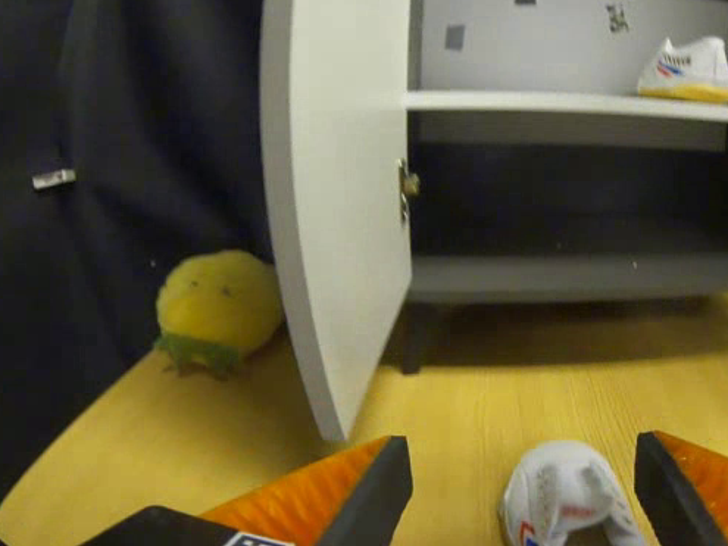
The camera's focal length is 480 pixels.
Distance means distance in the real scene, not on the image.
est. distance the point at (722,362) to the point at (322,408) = 45 cm
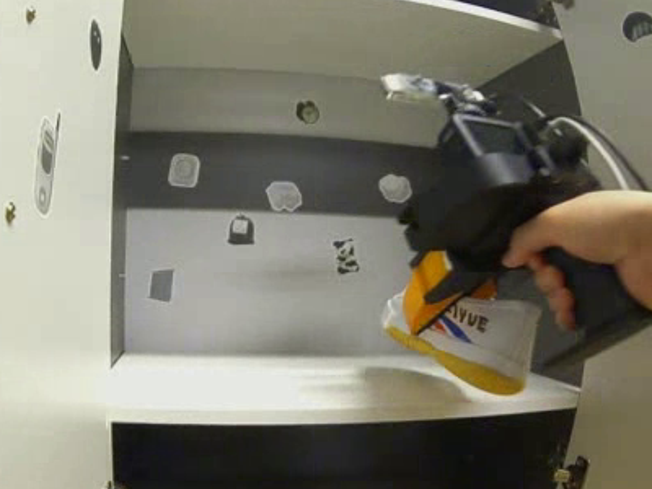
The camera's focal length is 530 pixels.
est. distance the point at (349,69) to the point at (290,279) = 34 cm
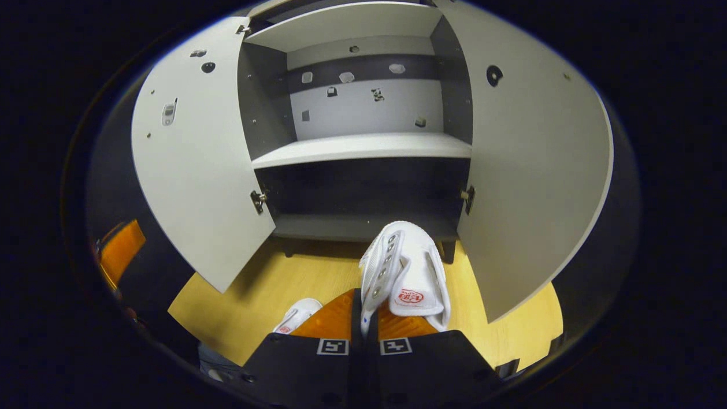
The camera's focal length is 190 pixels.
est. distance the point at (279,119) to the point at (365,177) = 36 cm
